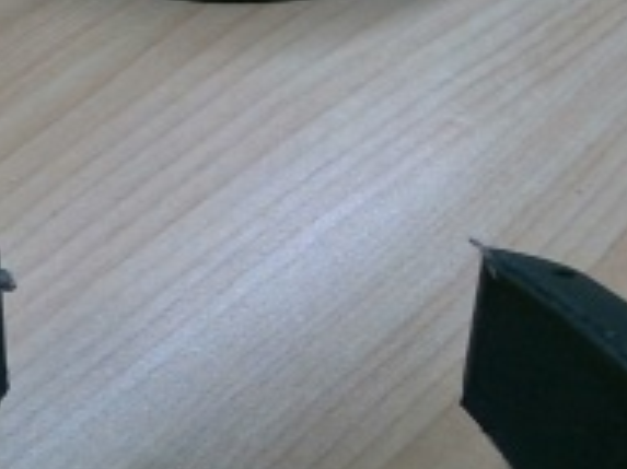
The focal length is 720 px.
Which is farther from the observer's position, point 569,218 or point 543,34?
point 543,34

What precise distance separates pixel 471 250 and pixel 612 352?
78mm

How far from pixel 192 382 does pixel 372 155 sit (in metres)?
0.067

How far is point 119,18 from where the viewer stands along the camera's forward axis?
7.50 inches

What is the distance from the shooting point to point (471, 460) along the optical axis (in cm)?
13.2

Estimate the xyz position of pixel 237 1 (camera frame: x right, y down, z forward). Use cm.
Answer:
(-2.1, -6.3, 19.3)

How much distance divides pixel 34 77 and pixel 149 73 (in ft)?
0.100

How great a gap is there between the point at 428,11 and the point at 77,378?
0.425ft

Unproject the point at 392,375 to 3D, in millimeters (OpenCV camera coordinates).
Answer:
(14, 27, 139)

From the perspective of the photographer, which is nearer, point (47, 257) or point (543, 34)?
point (47, 257)

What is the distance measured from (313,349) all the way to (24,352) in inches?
2.28

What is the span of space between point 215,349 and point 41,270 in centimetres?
4.2

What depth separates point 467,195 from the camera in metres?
0.164

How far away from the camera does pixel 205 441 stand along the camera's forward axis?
129mm

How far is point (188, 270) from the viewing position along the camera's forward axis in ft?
0.488

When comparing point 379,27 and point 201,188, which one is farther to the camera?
point 379,27

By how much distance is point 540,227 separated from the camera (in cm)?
16.0

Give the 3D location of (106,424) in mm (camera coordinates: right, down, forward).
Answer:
(-39, 36, 129)

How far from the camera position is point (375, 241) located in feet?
0.510

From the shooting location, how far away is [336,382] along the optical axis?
0.138 meters

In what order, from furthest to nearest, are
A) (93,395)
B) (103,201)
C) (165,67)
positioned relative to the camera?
(165,67) > (103,201) > (93,395)

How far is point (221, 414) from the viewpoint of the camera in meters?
0.132

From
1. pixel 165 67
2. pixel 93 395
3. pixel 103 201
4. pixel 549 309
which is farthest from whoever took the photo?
pixel 165 67
